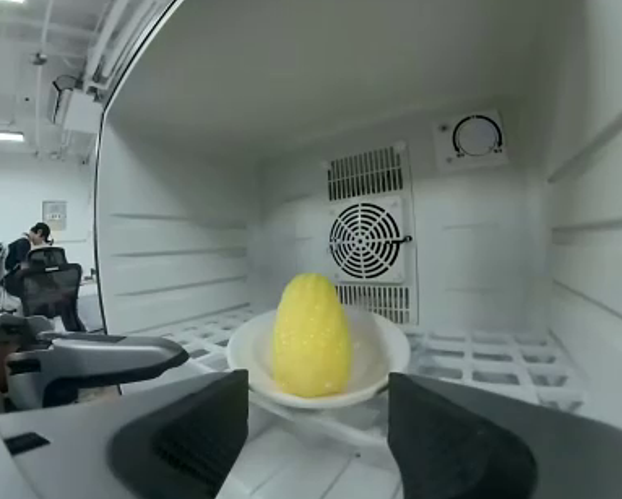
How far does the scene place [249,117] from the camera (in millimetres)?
237

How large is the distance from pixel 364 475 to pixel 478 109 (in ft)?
1.275

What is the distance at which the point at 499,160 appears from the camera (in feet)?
0.599

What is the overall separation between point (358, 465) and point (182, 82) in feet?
1.378

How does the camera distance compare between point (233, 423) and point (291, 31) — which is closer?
point (233, 423)

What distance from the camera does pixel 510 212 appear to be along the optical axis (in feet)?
0.593

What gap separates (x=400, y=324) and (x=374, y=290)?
0.045 m

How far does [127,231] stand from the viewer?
217 mm

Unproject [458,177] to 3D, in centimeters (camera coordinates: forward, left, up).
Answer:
(20.5, -13.8, 6.7)

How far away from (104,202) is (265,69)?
195 millimetres

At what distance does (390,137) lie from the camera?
238 mm

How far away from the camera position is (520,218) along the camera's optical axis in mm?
176

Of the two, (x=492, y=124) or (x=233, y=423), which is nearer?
(x=233, y=423)

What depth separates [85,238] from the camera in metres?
1.886

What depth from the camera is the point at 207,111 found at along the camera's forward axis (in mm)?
216

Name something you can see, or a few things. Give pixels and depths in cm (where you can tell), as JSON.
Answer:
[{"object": "small dial", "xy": [475, 137], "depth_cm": 19.3}, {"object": "white wire-grid shelf", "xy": [499, 360]}, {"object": "shallow white plate", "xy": [371, 369]}, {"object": "round fan grille", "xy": [367, 238], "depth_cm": 25.4}, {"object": "corn", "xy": [309, 335]}]

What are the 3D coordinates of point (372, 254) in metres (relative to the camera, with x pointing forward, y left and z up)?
(0.252, -0.064, -0.005)

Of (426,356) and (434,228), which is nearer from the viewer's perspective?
(426,356)
